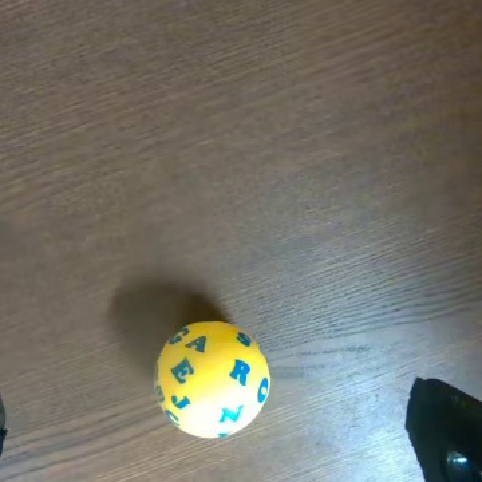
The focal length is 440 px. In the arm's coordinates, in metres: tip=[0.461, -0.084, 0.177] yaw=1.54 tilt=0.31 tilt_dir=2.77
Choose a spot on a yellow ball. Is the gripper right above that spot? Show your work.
Yellow ball: at (212, 375)
Going straight down, the gripper lands at: (180, 255)
Error right in the image ≈ 0.015 m
Error up in the image ≈ -0.054 m
Image right, in the arm's axes = (cos(yaw), sin(yaw)) = (cos(1.54), sin(1.54)) = (0.031, 1.000)
Image up, in the arm's axes = (-sin(yaw), cos(yaw)) = (-1.000, 0.031)
Move = error right × image right + error up × image up = 0.015 × (0.031, 1.000) + (-0.054) × (-1.000, 0.031) = (0.054, 0.013) m
Target = tip + move = (0.461, -0.084) + (0.054, 0.013) = (0.515, -0.071) m
Distance to move = √(0.054² + 0.013²) = 0.056 m
Lined up (within 0.02 m)? 0.056 ≥ 0.02, so no
